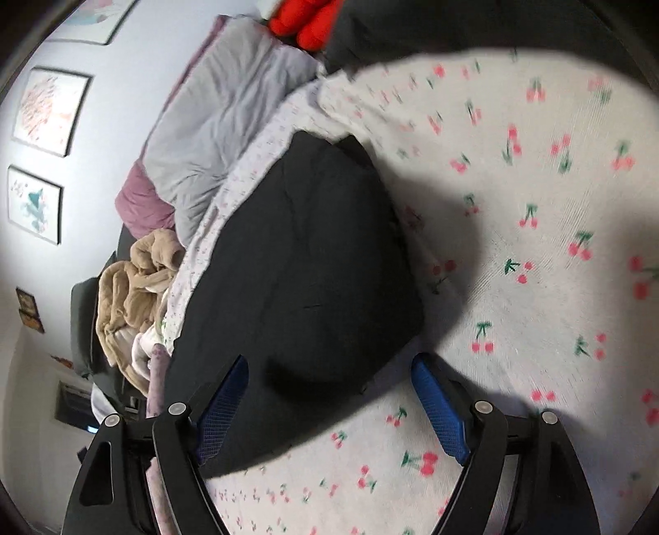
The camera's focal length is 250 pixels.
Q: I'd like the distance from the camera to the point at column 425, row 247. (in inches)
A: 5.0in
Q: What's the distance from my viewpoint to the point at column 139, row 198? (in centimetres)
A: 89.6cm
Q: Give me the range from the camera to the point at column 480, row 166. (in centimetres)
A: 10.1cm
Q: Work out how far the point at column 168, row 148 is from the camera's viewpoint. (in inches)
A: 27.6in
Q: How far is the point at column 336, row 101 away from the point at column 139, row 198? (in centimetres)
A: 112.3cm
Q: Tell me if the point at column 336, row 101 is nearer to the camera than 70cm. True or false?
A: true
